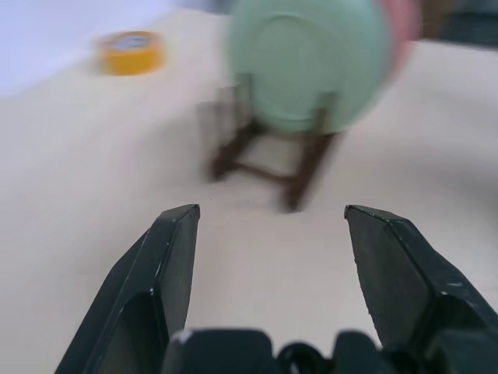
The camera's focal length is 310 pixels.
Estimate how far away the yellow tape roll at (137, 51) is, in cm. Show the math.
Physical span ≈ 9.7 cm
Edge pixels: (103, 56), (161, 49)
Span in pixels = √((161 - 103)² + (56 - 49)²) = 58 px
Distance from the camera = focal length × physical span / span in pixels = 310 × 9.7 / 58 = 51.8 cm
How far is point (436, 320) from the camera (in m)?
0.063
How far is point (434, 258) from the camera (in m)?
0.068
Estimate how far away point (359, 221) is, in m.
0.096
